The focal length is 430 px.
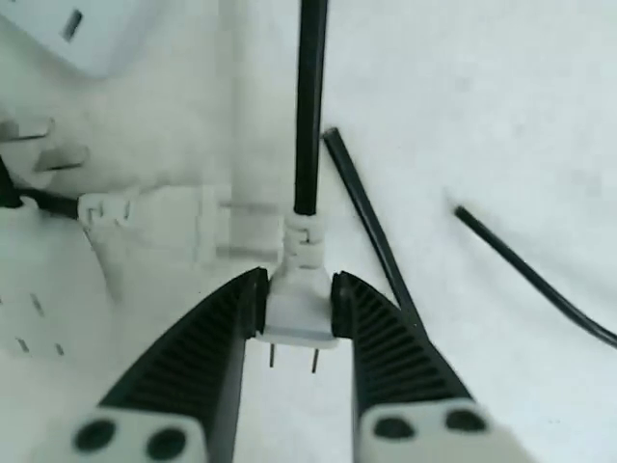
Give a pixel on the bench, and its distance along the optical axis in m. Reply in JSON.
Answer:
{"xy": [501, 116], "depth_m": 0.118}

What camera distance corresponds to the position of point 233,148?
123 mm

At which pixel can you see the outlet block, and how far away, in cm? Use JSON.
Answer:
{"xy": [88, 34], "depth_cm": 10.6}

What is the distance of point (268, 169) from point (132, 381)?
6.6 centimetres

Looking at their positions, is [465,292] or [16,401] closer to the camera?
[465,292]

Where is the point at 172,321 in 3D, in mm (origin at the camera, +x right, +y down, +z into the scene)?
(-52, 32, 155)

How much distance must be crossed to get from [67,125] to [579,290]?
0.544 feet

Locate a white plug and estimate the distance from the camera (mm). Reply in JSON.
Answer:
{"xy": [299, 312], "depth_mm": 124}

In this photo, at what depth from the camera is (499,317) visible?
151mm

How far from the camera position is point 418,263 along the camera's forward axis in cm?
14.1

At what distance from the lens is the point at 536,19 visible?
0.348 ft

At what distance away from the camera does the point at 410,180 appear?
127mm

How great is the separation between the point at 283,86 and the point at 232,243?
5.2cm

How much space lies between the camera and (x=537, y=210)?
13.1cm

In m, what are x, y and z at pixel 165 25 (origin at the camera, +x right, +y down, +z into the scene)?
(-0.038, -0.051, 0.108)

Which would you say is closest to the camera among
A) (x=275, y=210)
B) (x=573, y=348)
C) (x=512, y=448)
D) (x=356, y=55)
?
(x=512, y=448)

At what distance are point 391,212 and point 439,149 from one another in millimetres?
23

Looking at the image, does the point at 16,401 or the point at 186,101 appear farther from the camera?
the point at 16,401

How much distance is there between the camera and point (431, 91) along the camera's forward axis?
115mm

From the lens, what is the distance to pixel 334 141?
120mm
